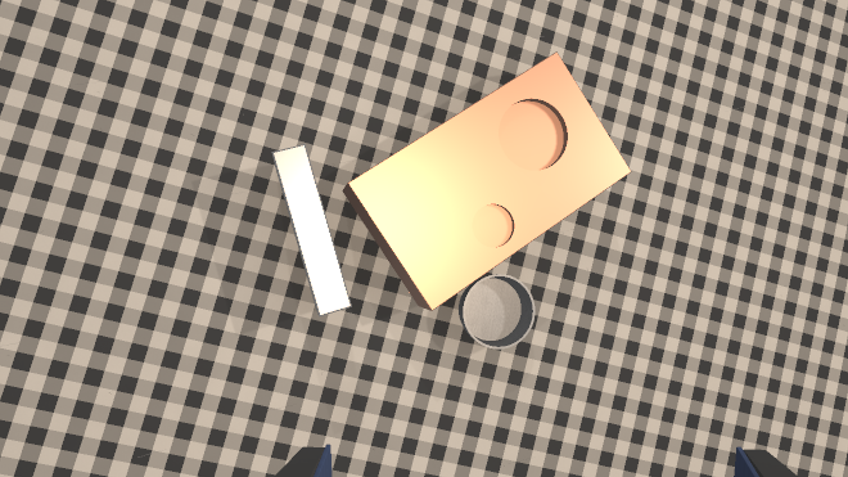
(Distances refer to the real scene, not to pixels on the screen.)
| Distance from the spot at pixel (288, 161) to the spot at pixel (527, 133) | 5 in |
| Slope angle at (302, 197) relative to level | 0° |
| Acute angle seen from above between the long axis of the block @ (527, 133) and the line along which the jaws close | 34° |
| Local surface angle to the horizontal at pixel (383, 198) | 0° |
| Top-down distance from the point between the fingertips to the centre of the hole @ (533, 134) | 6 in |
